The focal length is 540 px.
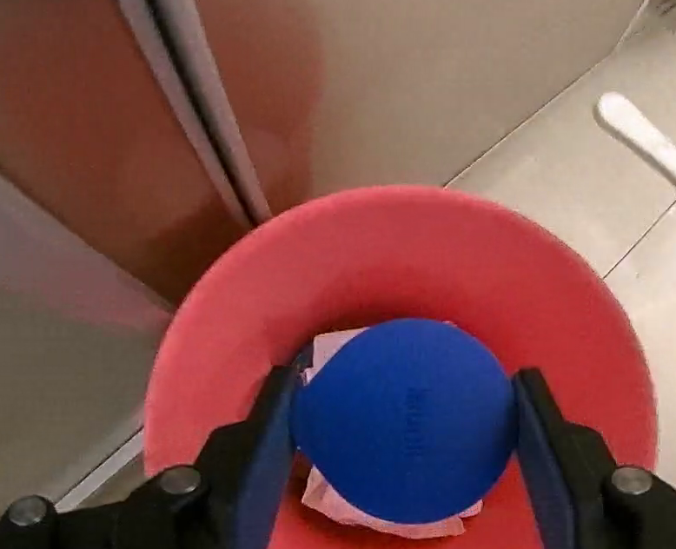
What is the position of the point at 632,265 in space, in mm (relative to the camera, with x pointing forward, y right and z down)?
(402, 249, -5)

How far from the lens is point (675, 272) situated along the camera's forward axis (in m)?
0.401

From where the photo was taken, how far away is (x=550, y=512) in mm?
74

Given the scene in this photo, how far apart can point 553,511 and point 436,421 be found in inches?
1.19

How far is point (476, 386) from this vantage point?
0.326ft

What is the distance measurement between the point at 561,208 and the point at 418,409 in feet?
1.196

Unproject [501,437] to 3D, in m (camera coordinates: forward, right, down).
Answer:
(0.097, 0.031, 0.032)

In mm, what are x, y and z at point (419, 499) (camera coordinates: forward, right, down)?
(95, 15, 44)

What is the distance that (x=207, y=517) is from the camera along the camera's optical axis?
0.240 ft

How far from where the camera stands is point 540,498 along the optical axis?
0.082 meters

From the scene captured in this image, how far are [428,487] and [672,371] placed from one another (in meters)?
0.392

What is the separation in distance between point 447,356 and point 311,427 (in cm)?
3.0

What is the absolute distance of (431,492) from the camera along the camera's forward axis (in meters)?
0.095

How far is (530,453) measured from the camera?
9.0cm

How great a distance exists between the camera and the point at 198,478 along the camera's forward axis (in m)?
0.077

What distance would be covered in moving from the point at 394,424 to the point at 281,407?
0.072 ft

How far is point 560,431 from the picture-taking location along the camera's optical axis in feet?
0.269

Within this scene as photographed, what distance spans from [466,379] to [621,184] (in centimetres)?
40.1
